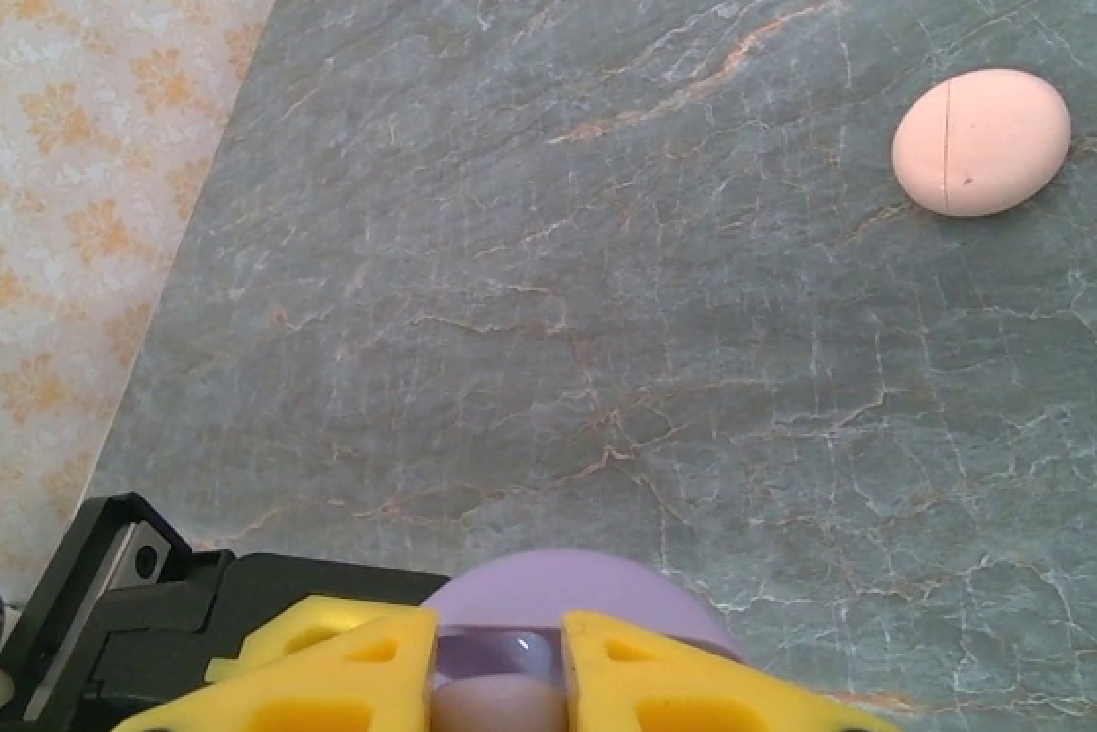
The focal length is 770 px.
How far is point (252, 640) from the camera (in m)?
0.115
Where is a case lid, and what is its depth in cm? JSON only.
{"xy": [579, 585], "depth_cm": 10.1}
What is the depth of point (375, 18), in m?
0.535
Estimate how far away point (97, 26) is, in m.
0.621
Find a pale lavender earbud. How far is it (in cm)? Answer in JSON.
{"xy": [497, 715], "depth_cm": 9.8}
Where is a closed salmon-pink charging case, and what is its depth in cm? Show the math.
Position in the image: (980, 140)
Opposite edges: (981, 69), (981, 216)
Size in pixels = 216 − 69 = 147 px
Physical size ≈ 4.9 cm
Depth = focal length × physical size ÷ size in pixels = 770 × 4.9 ÷ 147 = 25.7 cm
